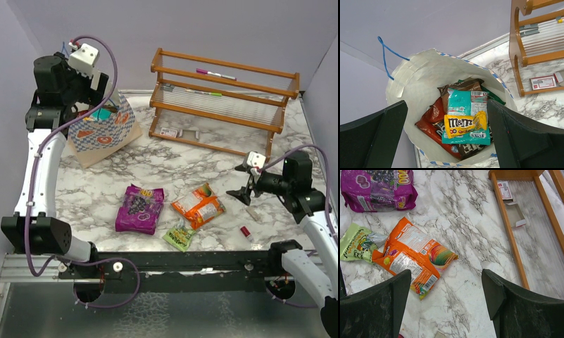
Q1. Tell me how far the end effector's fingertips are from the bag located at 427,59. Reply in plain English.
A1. The gap from the gripper tips to the bag located at 427,59 is around 258 mm.

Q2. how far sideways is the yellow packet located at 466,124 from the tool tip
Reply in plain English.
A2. Measured sideways from the fingers, the position of the yellow packet located at 466,124 is 42 mm right.

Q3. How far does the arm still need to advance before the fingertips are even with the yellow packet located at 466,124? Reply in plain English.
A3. The forward distance from the fingertips along the gripper's axis to the yellow packet located at 466,124 is 73 mm.

